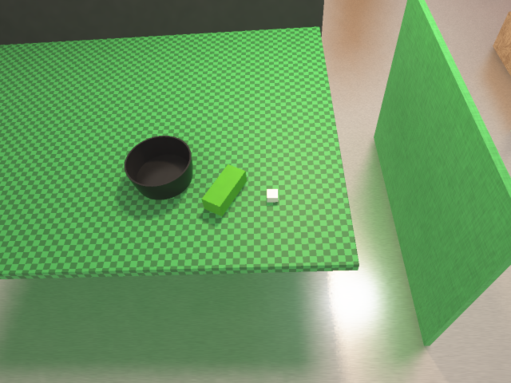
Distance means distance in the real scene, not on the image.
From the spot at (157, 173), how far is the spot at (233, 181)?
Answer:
23.3 centimeters
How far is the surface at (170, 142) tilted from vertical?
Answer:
6°
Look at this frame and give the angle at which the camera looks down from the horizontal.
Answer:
53°
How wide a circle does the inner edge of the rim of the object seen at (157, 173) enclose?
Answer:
17.1 centimeters
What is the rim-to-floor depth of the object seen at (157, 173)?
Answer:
6.4 centimeters
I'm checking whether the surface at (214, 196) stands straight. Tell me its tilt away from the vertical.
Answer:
90°
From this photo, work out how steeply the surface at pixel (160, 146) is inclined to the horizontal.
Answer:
82°
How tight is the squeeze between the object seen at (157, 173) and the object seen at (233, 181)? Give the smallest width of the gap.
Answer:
7.3 centimeters
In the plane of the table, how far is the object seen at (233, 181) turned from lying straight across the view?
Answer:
61°
